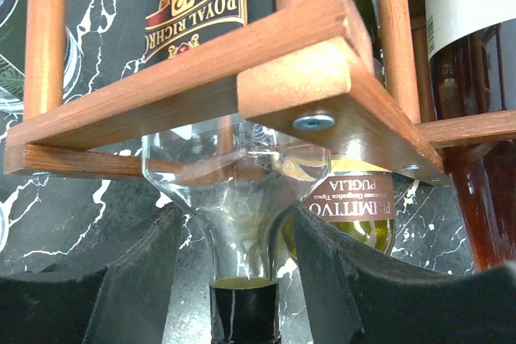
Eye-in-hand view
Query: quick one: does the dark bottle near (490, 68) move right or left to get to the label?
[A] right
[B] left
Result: B
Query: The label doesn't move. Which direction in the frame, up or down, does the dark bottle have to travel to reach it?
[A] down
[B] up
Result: A
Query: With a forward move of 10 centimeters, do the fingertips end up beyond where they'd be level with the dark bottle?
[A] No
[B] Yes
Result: B
